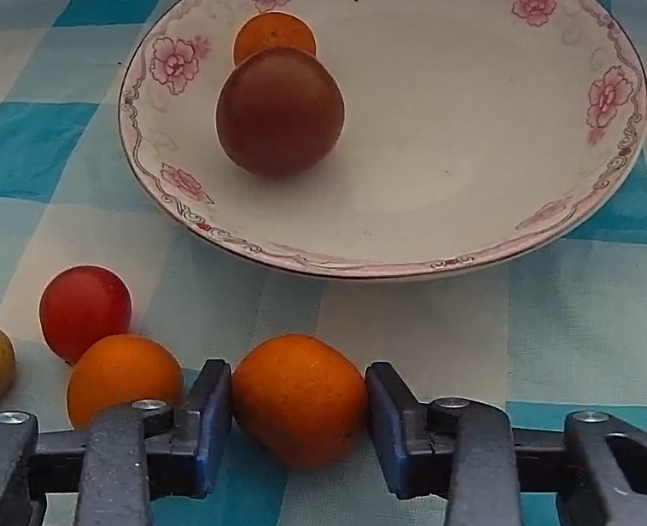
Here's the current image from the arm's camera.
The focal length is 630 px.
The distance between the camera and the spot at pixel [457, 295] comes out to 19 cm.
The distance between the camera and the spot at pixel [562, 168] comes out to 19 cm.
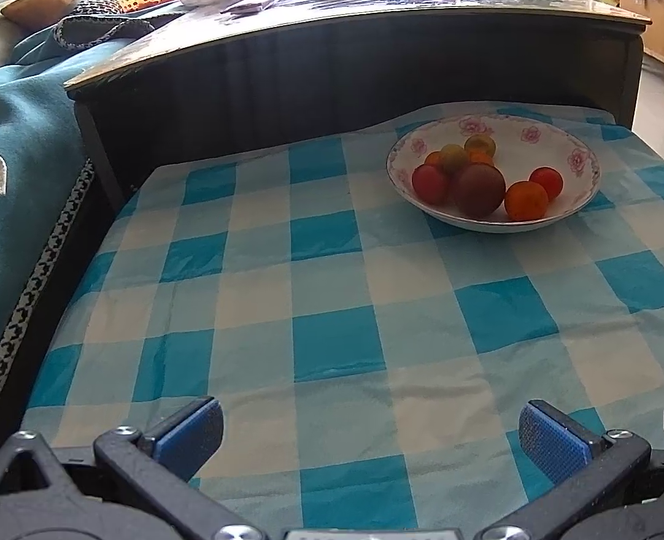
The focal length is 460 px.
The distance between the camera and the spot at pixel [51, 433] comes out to 25 cm.
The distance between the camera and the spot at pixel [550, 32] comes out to 39 cm.
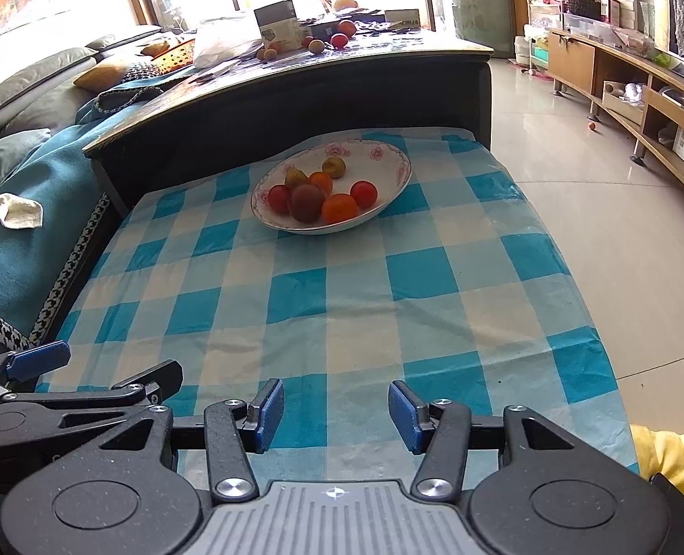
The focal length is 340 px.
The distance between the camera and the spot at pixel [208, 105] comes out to 41 cm.
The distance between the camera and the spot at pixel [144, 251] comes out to 42 cm.
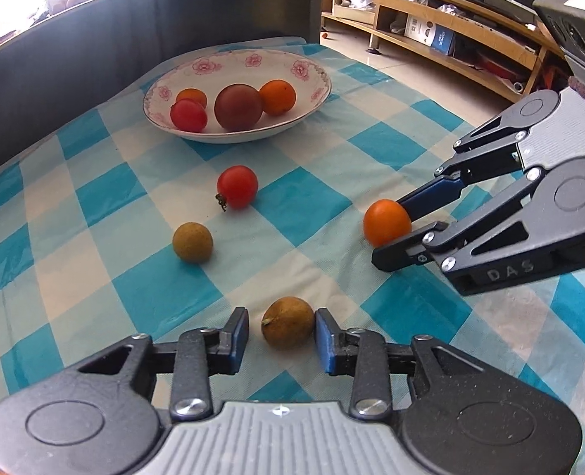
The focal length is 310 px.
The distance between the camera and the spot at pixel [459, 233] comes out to 12 cm.
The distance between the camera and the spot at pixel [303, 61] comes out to 30 cm.
